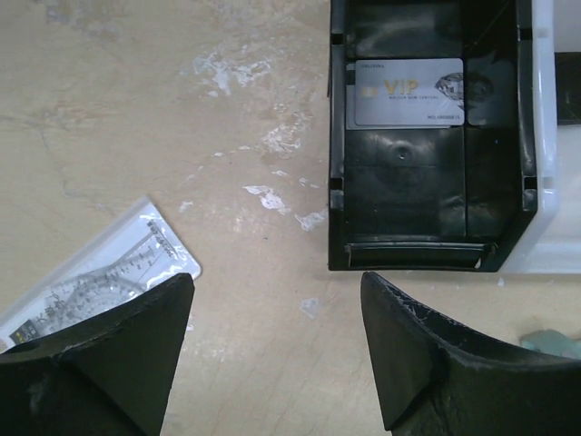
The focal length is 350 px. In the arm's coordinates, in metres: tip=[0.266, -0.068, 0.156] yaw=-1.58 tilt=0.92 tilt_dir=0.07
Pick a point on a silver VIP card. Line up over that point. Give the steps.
Silver VIP card: pixel (410, 93)
Where the gripper would land: (299, 267)
Offset right in the image ≈ 0.090 m
Offset up in the image ≈ 0.139 m
Image right, in the arm's axes = (cos(yaw), sin(yaw)) = (cos(-1.58), sin(-1.58)) = (-0.009, -1.000)
Image up, in the arm's axes = (-sin(yaw), cos(yaw)) = (1.000, -0.009)
Move = offset right × image right + offset up × image up = 0.090 × (-0.009, -1.000) + 0.139 × (1.000, -0.009) = (0.138, -0.091) m
Target = tip + move = (0.266, -0.068) + (0.138, -0.091) = (0.404, -0.159) m
Length of the move = √(0.138² + (-0.091)²) = 0.165 m
Lined up before the move (within 0.02 m)? 0.165 ≥ 0.02, so no
